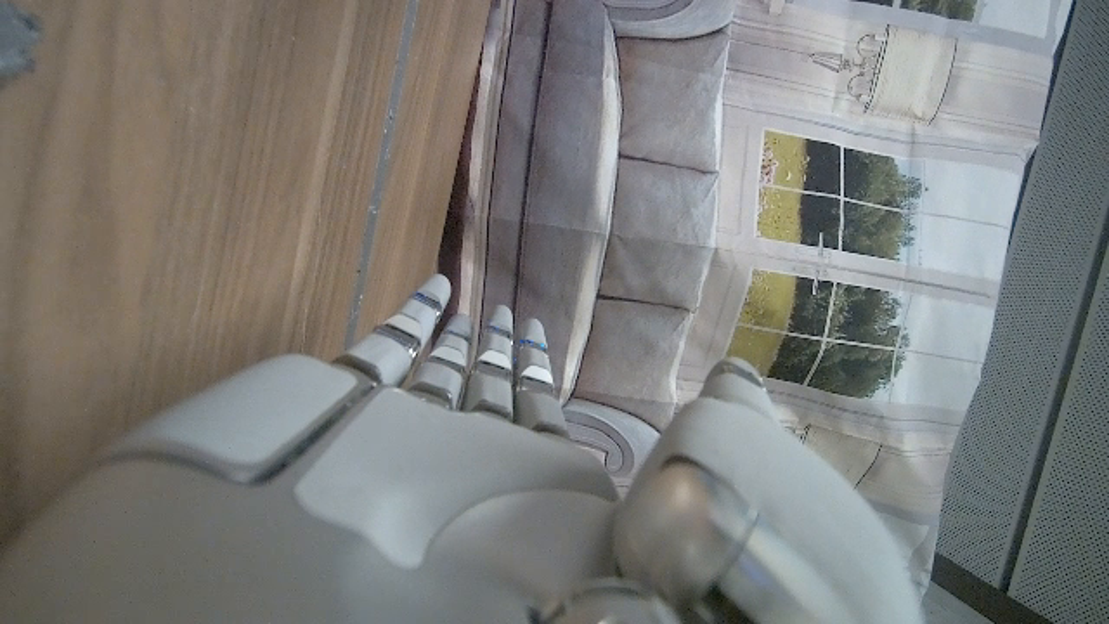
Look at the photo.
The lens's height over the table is 11.6 cm.
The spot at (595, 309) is 23.9 cm above the table.
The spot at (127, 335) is 0.0 cm above the table.
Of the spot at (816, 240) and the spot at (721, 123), the spot at (721, 123) is lower.
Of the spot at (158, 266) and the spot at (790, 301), the spot at (158, 266) is lower.
